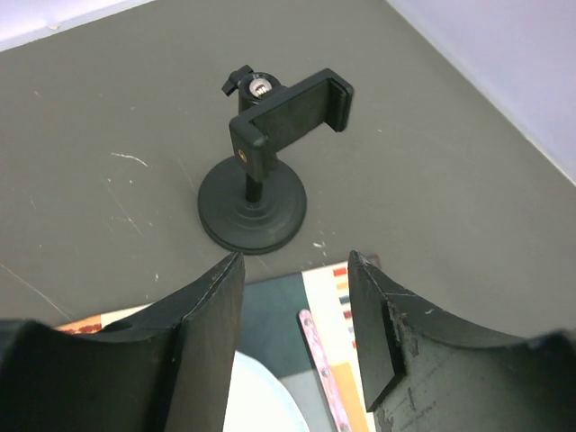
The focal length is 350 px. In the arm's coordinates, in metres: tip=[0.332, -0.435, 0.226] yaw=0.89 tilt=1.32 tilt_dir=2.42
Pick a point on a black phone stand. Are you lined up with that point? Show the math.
Black phone stand: at (255, 202)
Where the gripper would land if it went straight down: (263, 328)
Offset right in the image ≈ -0.015 m
Offset up in the image ≈ 0.118 m
Image right, in the arm's axes = (cos(yaw), sin(yaw)) = (cos(0.89), sin(0.89)) = (0.629, 0.777)
Image up, in the arm's axes = (-sin(yaw), cos(yaw)) = (-0.777, 0.629)
Move = offset right × image right + offset up × image up = -0.015 × (0.629, 0.777) + 0.118 × (-0.777, 0.629) = (-0.101, 0.063) m
New position = tip + move = (0.332, -0.435) + (-0.101, 0.063) = (0.231, -0.372) m
Distance to move = √((-0.101)² + 0.063²) = 0.119 m
Lined up (within 0.02 m)? 0.119 ≥ 0.02, so no
